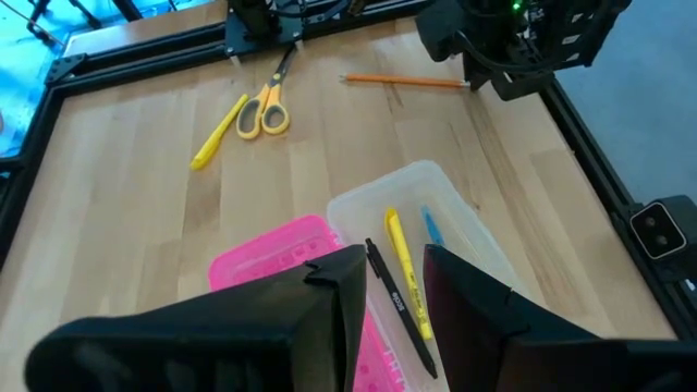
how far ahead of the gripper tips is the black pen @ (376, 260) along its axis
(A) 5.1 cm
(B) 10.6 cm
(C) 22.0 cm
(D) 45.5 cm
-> (C) 22.0 cm
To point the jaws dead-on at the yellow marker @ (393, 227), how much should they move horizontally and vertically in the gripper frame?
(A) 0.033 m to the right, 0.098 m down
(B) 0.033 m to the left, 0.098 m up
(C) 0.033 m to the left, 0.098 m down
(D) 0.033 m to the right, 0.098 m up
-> (A) 0.033 m to the right, 0.098 m down
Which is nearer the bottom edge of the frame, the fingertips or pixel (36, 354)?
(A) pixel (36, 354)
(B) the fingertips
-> (A) pixel (36, 354)
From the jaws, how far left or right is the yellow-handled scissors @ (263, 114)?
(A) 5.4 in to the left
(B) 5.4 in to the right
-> (A) 5.4 in to the left
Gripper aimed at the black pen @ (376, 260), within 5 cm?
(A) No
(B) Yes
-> (A) No
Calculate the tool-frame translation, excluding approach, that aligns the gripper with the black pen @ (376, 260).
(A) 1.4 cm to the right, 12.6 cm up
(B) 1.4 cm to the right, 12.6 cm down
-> (B) 1.4 cm to the right, 12.6 cm down
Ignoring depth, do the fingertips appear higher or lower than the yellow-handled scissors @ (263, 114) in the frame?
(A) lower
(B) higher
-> (A) lower
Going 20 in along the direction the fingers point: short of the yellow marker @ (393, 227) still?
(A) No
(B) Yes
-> (A) No
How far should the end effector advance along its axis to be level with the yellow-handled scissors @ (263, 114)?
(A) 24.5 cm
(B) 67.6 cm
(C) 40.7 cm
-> (C) 40.7 cm
